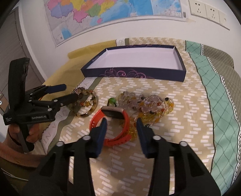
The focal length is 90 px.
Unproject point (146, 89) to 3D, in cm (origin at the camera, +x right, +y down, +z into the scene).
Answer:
(5.3, -1.6, 19.2)

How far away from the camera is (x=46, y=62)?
0.827 m

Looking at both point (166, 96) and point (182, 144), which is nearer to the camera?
point (182, 144)

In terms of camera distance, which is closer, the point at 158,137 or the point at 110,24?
the point at 158,137

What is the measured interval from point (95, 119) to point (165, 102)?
0.125m

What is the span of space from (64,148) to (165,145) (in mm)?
88

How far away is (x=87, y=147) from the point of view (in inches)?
2.66

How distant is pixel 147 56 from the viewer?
0.291m

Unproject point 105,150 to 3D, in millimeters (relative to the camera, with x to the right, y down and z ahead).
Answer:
(-23, 79, 120)

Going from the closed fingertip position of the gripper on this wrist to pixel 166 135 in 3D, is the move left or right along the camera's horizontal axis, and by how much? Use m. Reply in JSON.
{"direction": "right", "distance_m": 0.066}

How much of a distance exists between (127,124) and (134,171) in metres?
0.068

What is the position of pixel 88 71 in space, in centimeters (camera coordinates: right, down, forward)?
(-10.1, -7.7, 26.7)

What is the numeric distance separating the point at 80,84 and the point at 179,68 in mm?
297

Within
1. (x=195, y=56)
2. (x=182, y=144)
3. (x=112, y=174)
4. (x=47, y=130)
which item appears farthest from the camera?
(x=195, y=56)

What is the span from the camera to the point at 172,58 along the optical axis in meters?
0.259

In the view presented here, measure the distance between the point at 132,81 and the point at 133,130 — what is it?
0.407ft

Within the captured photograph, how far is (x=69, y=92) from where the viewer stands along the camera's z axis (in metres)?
0.254

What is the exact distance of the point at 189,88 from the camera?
0.534 ft

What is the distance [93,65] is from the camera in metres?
0.314

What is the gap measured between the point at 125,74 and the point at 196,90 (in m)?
0.176

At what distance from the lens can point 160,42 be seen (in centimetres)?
33.8

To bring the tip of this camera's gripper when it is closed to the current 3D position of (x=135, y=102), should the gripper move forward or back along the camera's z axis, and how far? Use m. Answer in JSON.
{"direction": "forward", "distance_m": 0.030}

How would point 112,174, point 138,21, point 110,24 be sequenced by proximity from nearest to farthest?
point 112,174 < point 138,21 < point 110,24

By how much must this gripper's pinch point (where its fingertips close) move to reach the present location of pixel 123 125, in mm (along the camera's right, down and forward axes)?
(2, 10, 17)

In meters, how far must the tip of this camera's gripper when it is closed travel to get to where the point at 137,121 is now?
0.025

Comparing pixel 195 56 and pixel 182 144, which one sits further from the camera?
pixel 195 56

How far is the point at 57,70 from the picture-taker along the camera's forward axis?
0.460 meters
